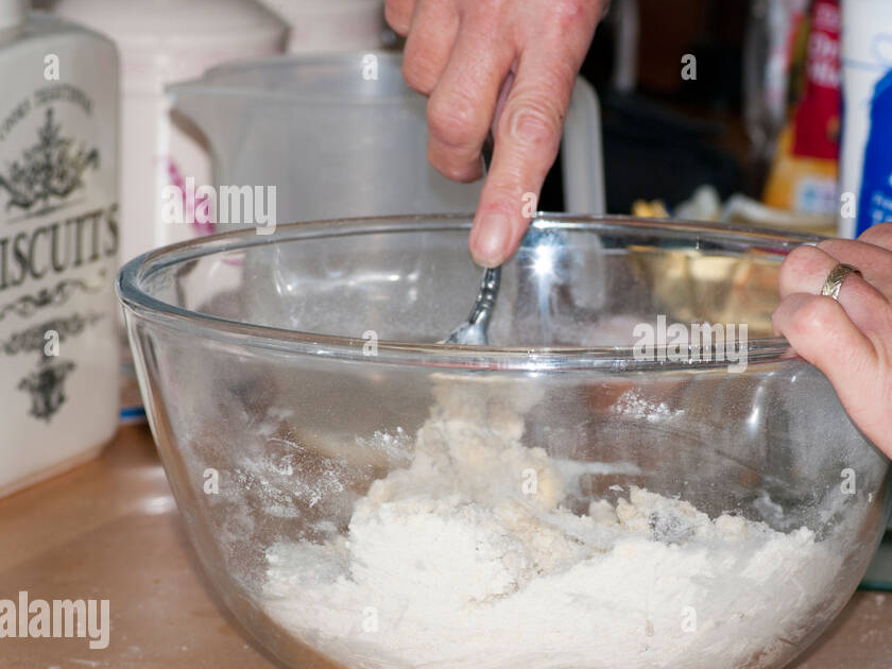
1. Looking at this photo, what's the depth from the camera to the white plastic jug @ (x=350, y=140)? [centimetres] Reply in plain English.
The photo places the white plastic jug @ (x=350, y=140) at a depth of 97.4 cm.
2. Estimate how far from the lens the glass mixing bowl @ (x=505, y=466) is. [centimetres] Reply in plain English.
The glass mixing bowl @ (x=505, y=466) sits 77.4 cm from the camera.
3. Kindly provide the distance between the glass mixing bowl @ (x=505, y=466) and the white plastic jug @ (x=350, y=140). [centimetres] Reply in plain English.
Taking depth into account, the glass mixing bowl @ (x=505, y=466) and the white plastic jug @ (x=350, y=140) are 24.9 cm apart.
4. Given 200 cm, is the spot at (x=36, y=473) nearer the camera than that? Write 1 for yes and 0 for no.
1
